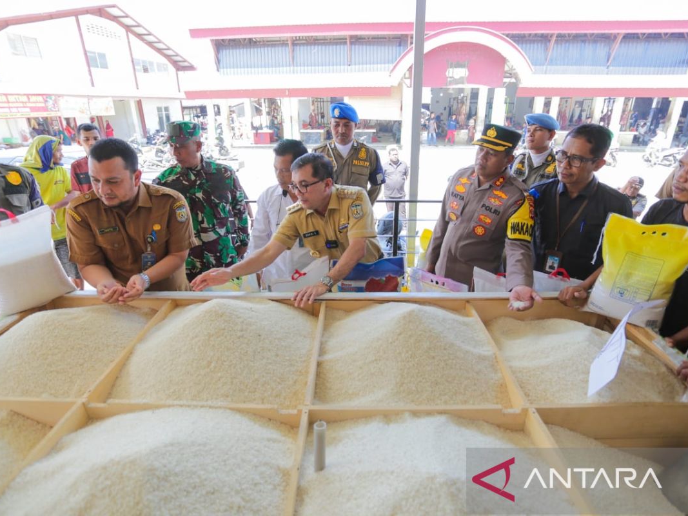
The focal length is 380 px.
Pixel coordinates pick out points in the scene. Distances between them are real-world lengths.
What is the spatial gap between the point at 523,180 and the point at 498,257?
1071mm

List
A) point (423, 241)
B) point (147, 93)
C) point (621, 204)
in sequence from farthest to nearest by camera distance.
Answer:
point (147, 93) > point (423, 241) > point (621, 204)

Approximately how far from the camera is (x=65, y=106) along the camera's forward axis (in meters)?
8.98

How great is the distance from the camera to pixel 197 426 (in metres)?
0.91

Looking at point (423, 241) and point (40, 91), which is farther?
point (40, 91)

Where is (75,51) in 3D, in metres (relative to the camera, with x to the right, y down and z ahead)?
(-6.91, -5.30, 9.90)

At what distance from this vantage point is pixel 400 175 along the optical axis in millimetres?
4434

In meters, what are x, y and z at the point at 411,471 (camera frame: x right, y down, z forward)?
(0.14, 0.45, 0.80)

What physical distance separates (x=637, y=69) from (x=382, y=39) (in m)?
5.72

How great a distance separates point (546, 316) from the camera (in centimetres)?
146

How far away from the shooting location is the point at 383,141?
9.86 meters

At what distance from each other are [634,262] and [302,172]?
126cm

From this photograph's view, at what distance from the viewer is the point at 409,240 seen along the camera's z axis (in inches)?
162

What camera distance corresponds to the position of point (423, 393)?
1.06 meters

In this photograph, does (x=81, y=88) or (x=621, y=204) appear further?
(x=81, y=88)

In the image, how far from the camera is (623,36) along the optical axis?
25.9ft

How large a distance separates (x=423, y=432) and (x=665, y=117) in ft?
42.4

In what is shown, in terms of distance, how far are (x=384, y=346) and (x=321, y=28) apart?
7.23 metres

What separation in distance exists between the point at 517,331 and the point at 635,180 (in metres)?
2.79

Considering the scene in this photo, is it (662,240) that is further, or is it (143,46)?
(143,46)

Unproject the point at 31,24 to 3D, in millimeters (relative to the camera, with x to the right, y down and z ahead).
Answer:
(-7180, -5371, 8858)

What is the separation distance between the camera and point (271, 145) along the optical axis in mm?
10124

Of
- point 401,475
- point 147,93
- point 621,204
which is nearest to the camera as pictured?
point 401,475
